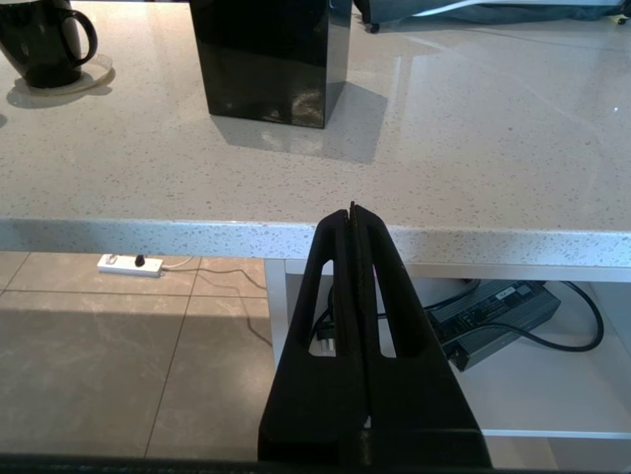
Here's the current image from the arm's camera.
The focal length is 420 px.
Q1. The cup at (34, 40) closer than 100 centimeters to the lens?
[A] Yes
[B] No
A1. A

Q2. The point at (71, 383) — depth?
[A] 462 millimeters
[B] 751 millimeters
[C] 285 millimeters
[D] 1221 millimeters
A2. D

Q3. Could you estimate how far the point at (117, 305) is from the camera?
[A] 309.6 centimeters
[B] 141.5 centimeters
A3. B

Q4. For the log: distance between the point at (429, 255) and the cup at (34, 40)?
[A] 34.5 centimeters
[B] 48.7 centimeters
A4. B

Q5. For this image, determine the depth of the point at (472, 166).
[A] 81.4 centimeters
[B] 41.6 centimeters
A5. B

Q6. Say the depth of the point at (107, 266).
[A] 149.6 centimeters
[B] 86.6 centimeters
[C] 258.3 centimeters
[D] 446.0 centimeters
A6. A

